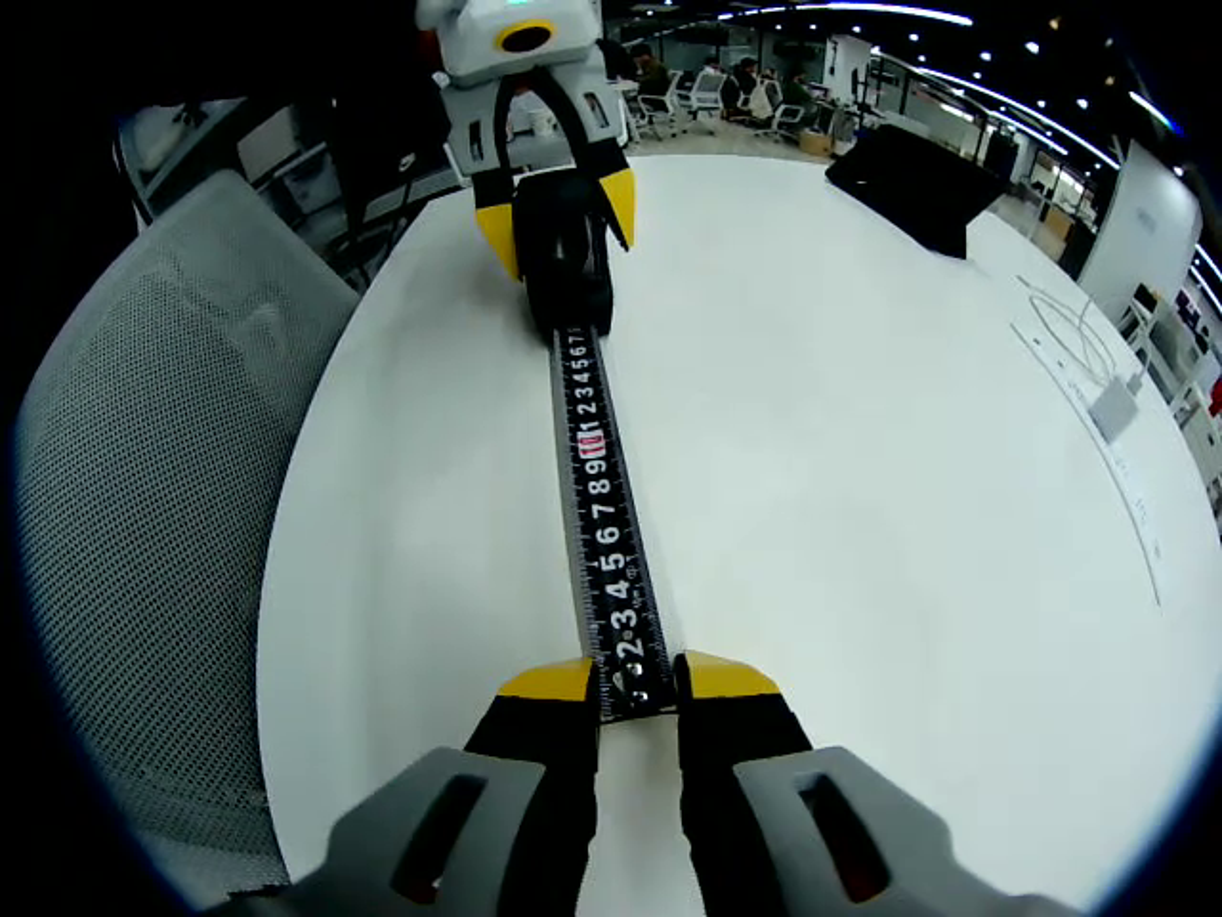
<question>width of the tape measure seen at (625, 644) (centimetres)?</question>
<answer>2.5 centimetres</answer>
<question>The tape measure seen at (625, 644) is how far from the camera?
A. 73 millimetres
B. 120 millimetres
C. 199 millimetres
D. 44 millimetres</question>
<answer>B. 120 millimetres</answer>
